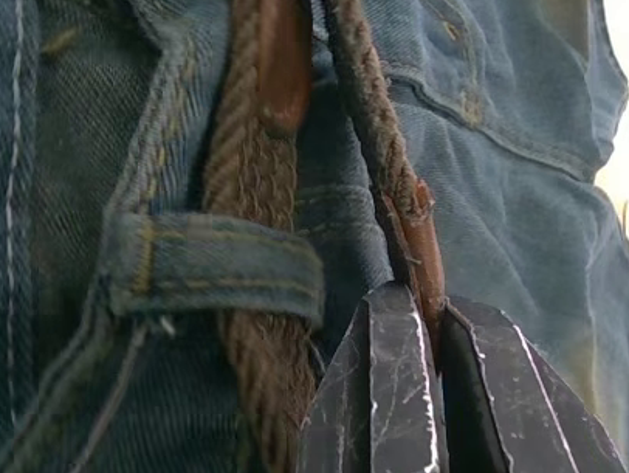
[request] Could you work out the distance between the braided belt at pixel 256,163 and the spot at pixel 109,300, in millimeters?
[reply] About 32 mm.
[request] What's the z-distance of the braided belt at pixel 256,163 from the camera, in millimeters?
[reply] About 106 mm.
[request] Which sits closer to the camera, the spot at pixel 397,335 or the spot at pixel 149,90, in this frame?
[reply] The spot at pixel 397,335.
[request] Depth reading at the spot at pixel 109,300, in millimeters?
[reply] About 96 mm.
